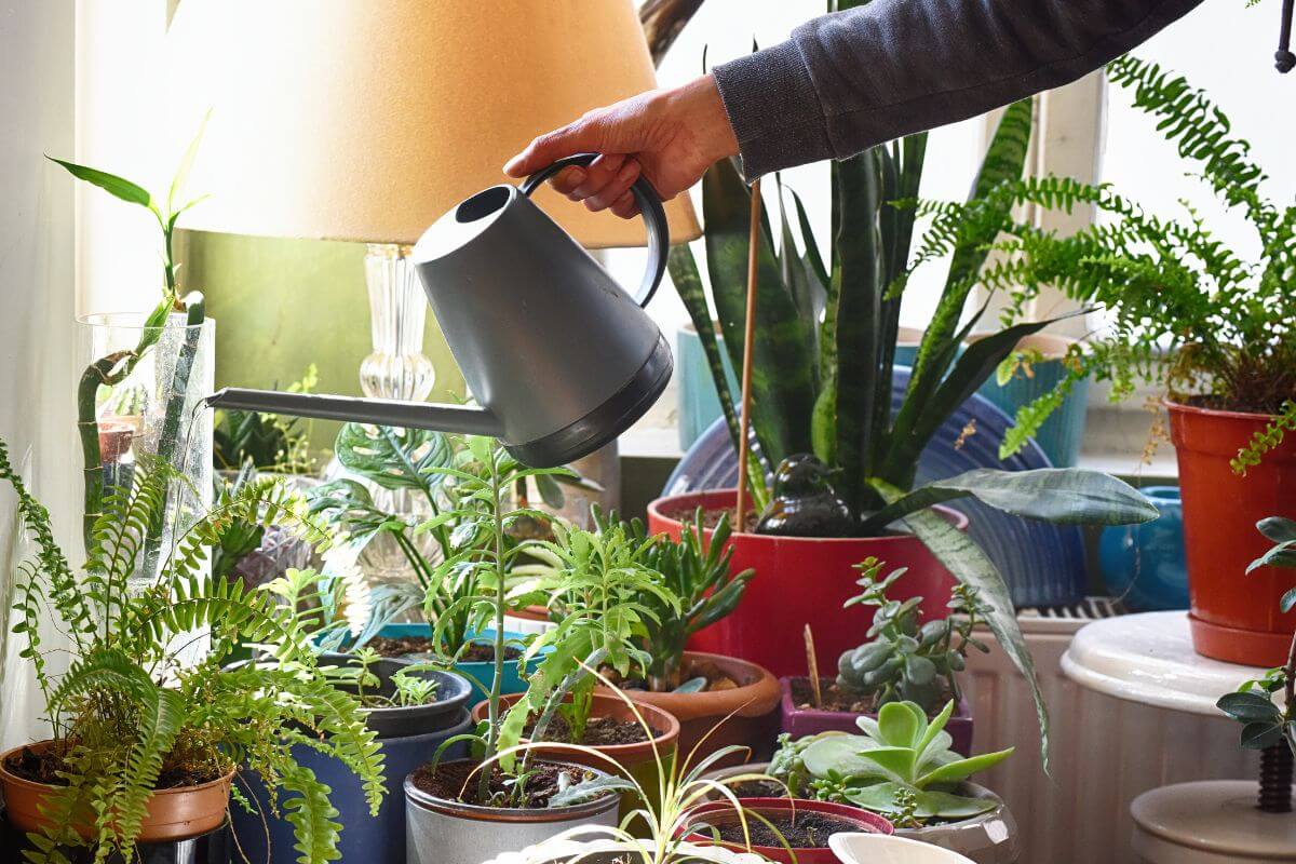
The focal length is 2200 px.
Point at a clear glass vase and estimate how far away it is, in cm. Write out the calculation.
Position in the image: (147, 420)
Edge pixels: (138, 316), (154, 580)
Size in pixels = √((154 - 138)² + (580 - 316)²) = 264 px
Actual size ≈ 19.8 cm
Distance = focal length · actual size / size in pixels = 2200 · 19.8 / 264 = 165.0 cm
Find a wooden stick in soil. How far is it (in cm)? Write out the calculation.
Position in the image: (746, 349)
Edge pixels: (739, 532), (757, 180)
Size in pixels = √((757 - 739)² + (532 - 180)²) = 352 px
Actual size ≈ 33.3 cm
Distance = focal length · actual size / size in pixels = 2200 · 33.3 / 352 = 208.1 cm
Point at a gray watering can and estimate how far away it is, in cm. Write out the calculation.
Position in the image: (520, 332)
Edge pixels: (213, 406), (656, 289)
Size in pixels = √((656 - 213)² + (406 - 289)²) = 458 px
Actual size ≈ 28.5 cm
Distance = focal length · actual size / size in pixels = 2200 · 28.5 / 458 = 136.9 cm
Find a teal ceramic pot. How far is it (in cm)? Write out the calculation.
Position in the image: (473, 669)
Edge pixels: (383, 628), (525, 682)
Size in pixels = √((525 - 383)² + (682 - 628)²) = 152 px
Actual size ≈ 12.5 cm
Distance = focal length · actual size / size in pixels = 2200 · 12.5 / 152 = 180.9 cm
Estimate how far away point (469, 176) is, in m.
1.731
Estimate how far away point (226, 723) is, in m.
1.517
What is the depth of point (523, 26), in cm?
175.1
